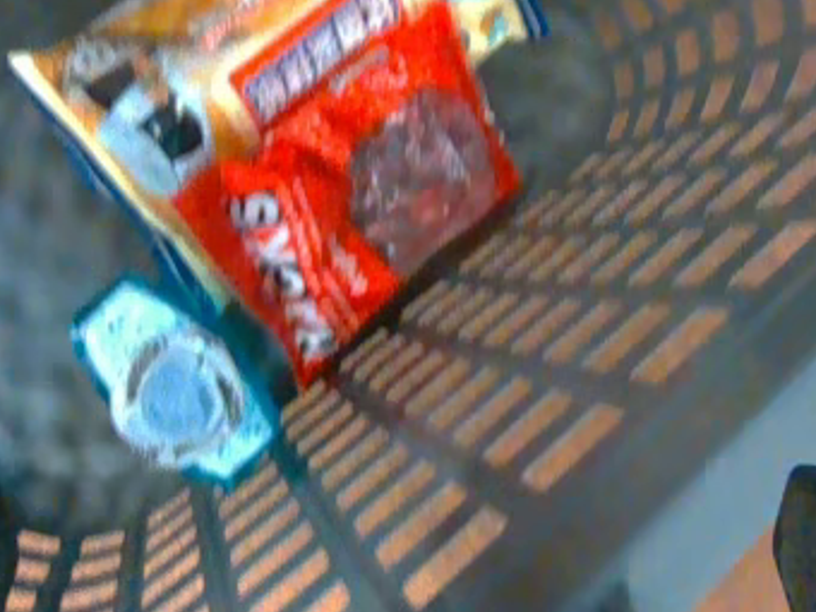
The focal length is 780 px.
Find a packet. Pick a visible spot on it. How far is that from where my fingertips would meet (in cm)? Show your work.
Where the fingertips would meet: at (395, 514), depth ≈ 9.5 cm
Packet: at (320, 217), depth ≈ 32.1 cm
Ahead = object depth - fingertip depth = 32.1 - 9.5 = 22.6 cm
Right of the fingertips ≈ -3.3 cm
Down from the fingertips ≈ -4.3 cm
Total distance = √(ahead² + right² + down²) = √(22.6² + (-3.3)² + (-4.3)²) = 23.2 cm
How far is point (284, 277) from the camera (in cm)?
32.3
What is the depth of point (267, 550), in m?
0.23
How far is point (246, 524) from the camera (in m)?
0.26
